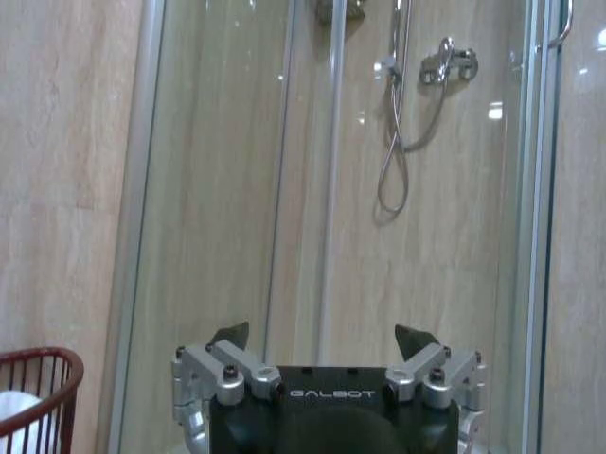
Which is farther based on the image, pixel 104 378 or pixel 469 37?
pixel 469 37

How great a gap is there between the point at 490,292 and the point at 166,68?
118.9 cm

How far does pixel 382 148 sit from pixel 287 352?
77.0 cm

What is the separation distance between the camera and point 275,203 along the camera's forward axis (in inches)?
43.77

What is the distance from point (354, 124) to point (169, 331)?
1025mm

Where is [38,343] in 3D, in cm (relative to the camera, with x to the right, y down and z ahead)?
(-49.9, 15.6, 56.8)

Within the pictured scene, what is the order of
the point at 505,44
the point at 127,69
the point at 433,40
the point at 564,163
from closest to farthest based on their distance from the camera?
1. the point at 127,69
2. the point at 564,163
3. the point at 505,44
4. the point at 433,40

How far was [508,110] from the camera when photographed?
112.6cm

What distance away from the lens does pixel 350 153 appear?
1399 mm

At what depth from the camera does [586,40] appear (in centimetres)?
102.0

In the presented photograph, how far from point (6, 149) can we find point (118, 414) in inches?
17.69

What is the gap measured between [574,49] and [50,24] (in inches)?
57.23

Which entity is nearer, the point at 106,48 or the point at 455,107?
the point at 106,48

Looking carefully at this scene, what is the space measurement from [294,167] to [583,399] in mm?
1133

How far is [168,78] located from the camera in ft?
2.427

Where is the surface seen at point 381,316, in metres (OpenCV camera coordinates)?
(0.306, 0.266, 1.289)

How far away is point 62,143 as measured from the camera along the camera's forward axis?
59.1 cm

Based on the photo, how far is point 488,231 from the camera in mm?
1154

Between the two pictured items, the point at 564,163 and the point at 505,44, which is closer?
the point at 564,163

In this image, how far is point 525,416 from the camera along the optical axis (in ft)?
2.393

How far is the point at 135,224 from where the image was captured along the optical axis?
714mm

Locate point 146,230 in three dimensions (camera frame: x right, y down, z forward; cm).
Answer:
(-37.5, -0.2, 71.3)

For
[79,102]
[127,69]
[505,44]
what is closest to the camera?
[79,102]
